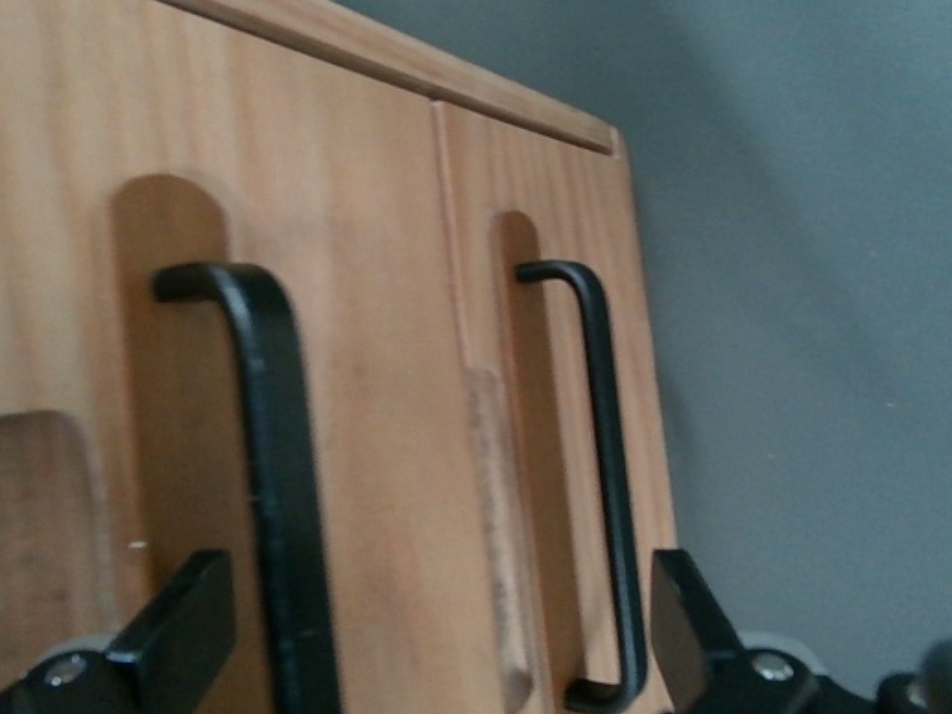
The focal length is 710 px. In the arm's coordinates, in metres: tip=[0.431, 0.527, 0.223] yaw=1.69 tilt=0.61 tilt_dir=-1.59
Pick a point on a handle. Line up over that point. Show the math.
Handle: at (587, 696)
Where the gripper would land: (434, 562)
Gap right in the image: about -0.014 m, after correcting for the viewing angle (in raw pixels, the point is right of the landing spot)
Gap up in the image: about -0.085 m
Image right, in the arm's axes = (cos(yaw), sin(yaw)) = (cos(1.69), sin(1.69)) = (-0.119, 0.993)
Image up, in the arm's axes = (-sin(yaw), cos(yaw)) = (-0.993, -0.119)
Move = gap right * image right + gap up * image up = -0.014 * (-0.119, 0.993) + (-0.085) * (-0.993, -0.119) = (0.086, -0.004) m
Goal = tip + move = (0.431, 0.527) + (0.086, -0.004) = (0.517, 0.523) m
Length of the move = sqrt(0.086^2 + (-0.004)^2) = 0.086 m
Lined up to begin with (within 0.02 m)? 0.086 >= 0.02, so no
